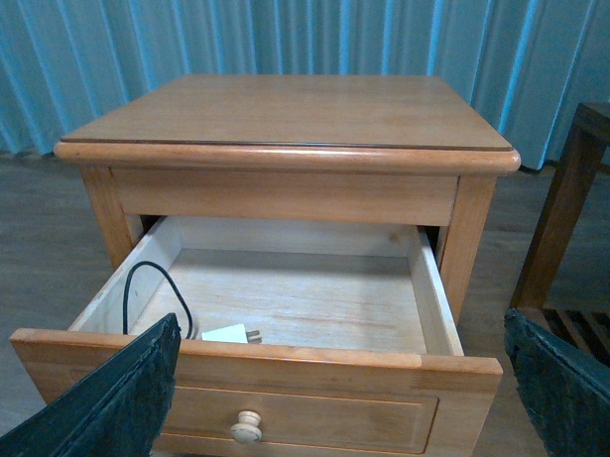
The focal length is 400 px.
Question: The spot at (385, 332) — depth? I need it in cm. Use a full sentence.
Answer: The range from the camera to the spot at (385, 332) is 44.4 cm.

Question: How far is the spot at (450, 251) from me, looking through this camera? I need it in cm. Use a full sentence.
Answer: Looking through the camera, the spot at (450, 251) is about 44.7 cm away.

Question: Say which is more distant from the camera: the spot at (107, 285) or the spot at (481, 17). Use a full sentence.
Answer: As for the spot at (107, 285) and the spot at (481, 17), the farther away is the spot at (481, 17).

